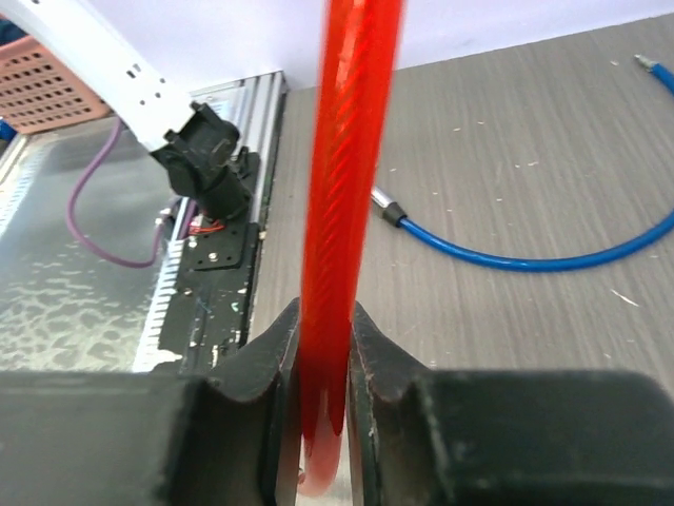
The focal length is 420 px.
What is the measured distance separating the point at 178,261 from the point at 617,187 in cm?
52.6

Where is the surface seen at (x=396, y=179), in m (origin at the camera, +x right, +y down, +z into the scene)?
(0.083, -0.100, 0.529)

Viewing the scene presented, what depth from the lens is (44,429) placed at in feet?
0.103

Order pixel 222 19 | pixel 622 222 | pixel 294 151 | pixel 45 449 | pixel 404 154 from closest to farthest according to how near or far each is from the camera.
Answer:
1. pixel 45 449
2. pixel 622 222
3. pixel 404 154
4. pixel 294 151
5. pixel 222 19

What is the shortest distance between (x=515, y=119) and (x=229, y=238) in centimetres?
40.2

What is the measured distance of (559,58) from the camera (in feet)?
1.888

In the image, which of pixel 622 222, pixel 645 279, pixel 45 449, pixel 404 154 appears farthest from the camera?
pixel 404 154

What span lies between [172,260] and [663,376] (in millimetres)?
536

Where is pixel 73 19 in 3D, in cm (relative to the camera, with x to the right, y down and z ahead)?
(-22.9, -21.1, 36.2)

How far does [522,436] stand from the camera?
3.1 cm

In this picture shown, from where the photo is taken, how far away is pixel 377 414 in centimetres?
6.1

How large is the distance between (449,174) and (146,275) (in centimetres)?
41.1

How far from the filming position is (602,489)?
1.14 inches

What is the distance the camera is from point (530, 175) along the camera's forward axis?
47.9cm

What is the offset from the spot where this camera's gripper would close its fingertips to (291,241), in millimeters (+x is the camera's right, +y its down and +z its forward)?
(-48, -38, 367)

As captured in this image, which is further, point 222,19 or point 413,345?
point 222,19

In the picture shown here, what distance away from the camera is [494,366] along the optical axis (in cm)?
37.5

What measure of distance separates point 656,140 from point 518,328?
284 millimetres

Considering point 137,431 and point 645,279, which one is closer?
point 137,431

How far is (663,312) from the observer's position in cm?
36.3

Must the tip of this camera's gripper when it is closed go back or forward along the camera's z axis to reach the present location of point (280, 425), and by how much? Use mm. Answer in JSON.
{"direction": "back", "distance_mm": 65}

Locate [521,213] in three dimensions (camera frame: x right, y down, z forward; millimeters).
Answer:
(210, -49, 454)

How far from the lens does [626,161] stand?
45.6cm

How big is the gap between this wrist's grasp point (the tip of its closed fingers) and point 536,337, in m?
0.303

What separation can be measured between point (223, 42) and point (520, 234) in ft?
1.891

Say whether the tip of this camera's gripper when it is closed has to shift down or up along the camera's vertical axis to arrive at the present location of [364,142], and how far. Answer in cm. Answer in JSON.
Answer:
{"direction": "up", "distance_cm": 3.8}

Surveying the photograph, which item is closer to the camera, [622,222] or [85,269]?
[622,222]
